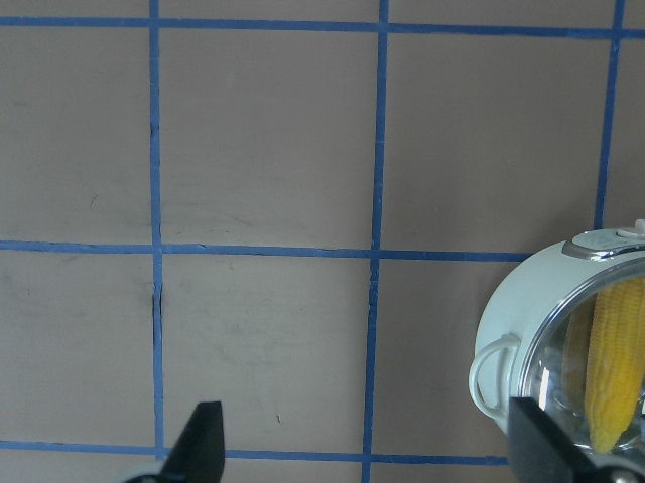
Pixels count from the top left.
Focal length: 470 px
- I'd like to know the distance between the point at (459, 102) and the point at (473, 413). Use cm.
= 35
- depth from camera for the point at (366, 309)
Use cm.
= 52
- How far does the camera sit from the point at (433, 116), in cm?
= 50
